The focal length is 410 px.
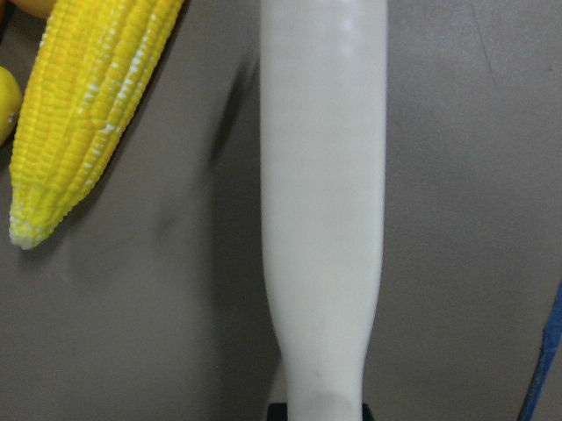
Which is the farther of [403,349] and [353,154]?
[403,349]

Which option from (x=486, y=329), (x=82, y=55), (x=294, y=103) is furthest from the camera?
(x=486, y=329)

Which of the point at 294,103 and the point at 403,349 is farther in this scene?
the point at 403,349

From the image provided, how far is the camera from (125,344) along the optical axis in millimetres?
228

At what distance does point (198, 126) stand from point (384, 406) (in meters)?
0.18

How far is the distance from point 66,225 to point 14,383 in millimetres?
96

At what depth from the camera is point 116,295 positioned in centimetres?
22.9

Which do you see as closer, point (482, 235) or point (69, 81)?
point (69, 81)

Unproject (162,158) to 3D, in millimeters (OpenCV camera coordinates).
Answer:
(-67, -29, 228)

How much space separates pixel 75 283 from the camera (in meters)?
0.23

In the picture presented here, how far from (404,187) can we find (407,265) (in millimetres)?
42

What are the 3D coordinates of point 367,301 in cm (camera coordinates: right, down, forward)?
(2.6, 2.8, 12.2)

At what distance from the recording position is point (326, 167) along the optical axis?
115mm

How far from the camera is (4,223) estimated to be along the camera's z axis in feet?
0.77

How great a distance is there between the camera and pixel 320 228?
0.380 ft

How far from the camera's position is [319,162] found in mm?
115

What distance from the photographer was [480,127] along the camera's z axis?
0.705ft

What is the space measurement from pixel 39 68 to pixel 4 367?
0.558 ft

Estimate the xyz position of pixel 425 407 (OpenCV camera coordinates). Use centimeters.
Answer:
(7.6, 10.5, 21.5)

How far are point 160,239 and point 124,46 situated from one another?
101 mm

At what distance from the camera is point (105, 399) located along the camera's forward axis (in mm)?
229

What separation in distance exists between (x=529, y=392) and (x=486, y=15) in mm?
200

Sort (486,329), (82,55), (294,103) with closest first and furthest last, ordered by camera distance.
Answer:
(294,103)
(82,55)
(486,329)
